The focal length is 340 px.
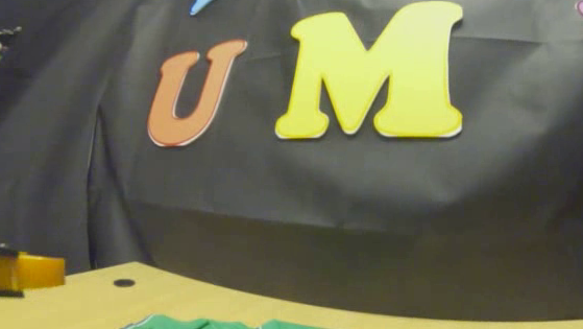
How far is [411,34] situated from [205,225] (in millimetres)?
591

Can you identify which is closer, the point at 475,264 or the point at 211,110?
the point at 475,264

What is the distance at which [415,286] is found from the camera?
0.497m

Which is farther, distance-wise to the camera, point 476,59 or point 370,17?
point 370,17

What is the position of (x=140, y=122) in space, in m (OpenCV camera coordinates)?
(-0.463, -0.147, 0.910)

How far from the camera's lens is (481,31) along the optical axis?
19.16 inches

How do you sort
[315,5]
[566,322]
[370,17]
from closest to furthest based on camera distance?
[566,322], [370,17], [315,5]

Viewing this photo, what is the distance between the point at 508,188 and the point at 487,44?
0.294 meters

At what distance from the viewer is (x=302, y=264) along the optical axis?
591 millimetres

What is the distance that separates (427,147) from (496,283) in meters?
0.284

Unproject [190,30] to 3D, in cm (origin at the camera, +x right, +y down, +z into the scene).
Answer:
(-35.1, -45.9, 92.7)

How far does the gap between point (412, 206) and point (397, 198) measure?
27 mm

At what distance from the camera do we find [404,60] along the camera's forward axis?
552 mm

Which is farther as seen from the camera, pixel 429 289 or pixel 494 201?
pixel 429 289

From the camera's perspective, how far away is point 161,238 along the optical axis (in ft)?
2.571

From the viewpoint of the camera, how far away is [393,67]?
55.9 centimetres

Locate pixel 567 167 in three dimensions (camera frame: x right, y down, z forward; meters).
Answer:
(0.408, -0.007, 0.375)

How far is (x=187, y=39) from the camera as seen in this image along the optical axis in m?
0.919

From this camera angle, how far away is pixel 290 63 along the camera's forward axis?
0.683 meters

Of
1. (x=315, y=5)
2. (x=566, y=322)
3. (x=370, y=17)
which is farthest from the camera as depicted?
(x=315, y=5)

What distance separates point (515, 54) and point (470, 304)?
0.503 metres

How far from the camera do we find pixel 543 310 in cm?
39.1
